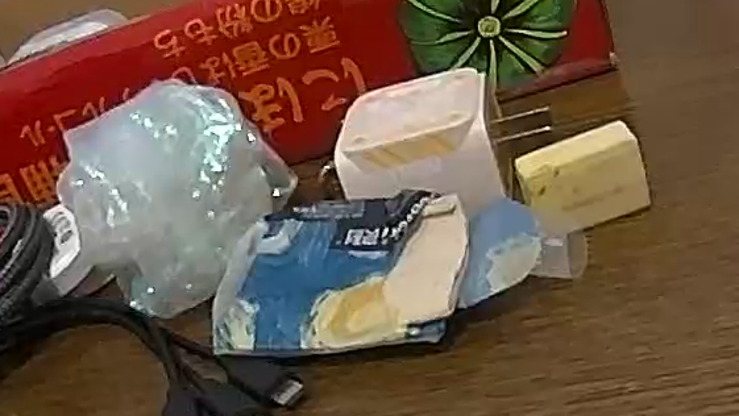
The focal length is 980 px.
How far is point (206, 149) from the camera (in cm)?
26.5
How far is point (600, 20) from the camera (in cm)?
29.7
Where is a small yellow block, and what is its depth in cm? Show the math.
Pixel: (589, 177)
Edges: (568, 137), (597, 224)
Apparent size = sqrt((597 - 568)^2 + (224 - 137)^2) = 92 px
Actual size: about 2.3 cm
Distance from the camera = focal length * actual size / apparent size = 980 * 2.3 / 92 = 24.5 cm
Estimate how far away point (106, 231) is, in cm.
27.4
